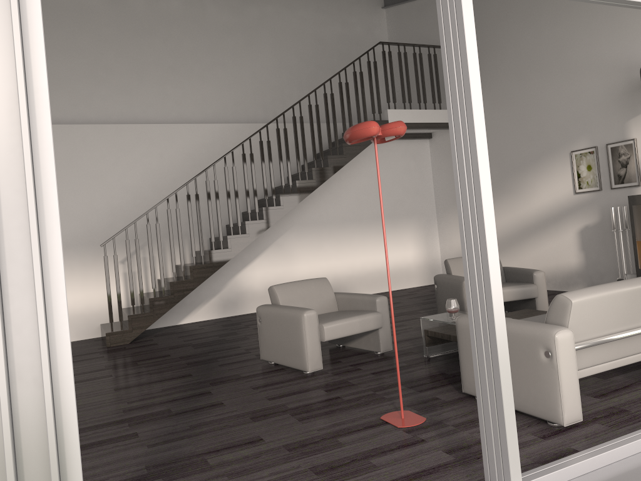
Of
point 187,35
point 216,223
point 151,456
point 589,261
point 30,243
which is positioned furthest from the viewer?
point 187,35

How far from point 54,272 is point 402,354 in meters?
3.95

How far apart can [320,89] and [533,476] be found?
905 cm

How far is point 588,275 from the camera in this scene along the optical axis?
746 cm

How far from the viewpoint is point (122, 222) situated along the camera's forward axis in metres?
7.98

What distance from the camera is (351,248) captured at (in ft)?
31.3

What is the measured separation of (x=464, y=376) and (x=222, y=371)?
234cm

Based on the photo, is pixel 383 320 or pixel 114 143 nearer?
pixel 383 320

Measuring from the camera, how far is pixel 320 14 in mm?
10690

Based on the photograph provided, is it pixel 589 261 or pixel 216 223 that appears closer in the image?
pixel 589 261

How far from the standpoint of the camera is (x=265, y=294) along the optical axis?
8.82m

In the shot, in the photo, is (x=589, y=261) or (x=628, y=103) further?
(x=589, y=261)

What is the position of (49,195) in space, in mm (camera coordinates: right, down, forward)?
(-741, -64, 1515)

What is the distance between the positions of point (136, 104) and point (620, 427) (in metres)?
8.29

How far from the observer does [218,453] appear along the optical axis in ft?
10.2

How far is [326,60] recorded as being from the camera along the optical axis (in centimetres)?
1068

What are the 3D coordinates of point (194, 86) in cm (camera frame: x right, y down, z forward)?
(-216, -229, 956)

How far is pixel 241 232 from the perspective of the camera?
7896 mm

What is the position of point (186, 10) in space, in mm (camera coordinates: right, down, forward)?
(-2308, -3602, 9580)

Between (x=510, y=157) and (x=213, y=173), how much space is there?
4598 mm

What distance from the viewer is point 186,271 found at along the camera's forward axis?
7.56 meters

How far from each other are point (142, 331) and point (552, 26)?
6852 millimetres

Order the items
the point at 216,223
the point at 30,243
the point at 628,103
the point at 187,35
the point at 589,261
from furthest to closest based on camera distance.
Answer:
1. the point at 187,35
2. the point at 216,223
3. the point at 589,261
4. the point at 628,103
5. the point at 30,243
